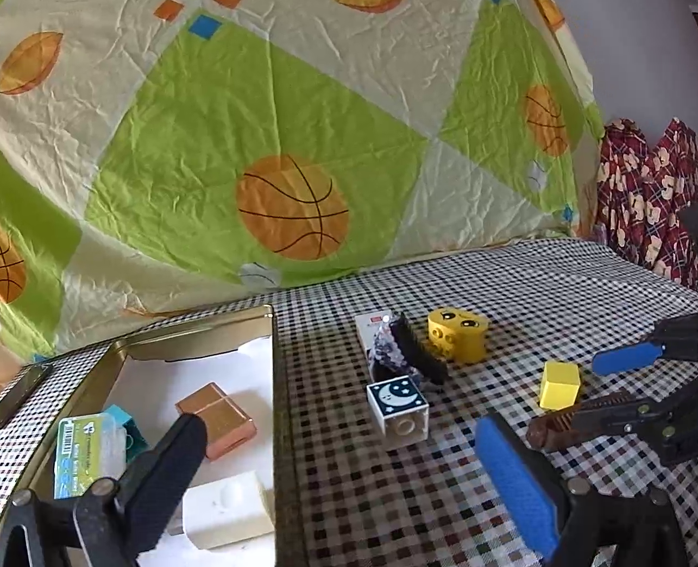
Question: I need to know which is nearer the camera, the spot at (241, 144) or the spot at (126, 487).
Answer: The spot at (126, 487)

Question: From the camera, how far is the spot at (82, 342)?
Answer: About 39.5 centimeters

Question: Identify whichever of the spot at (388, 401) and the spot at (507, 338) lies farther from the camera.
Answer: The spot at (507, 338)

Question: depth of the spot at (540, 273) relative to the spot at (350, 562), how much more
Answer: About 32.7 centimeters

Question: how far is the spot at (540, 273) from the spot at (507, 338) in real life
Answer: About 21.0 centimeters

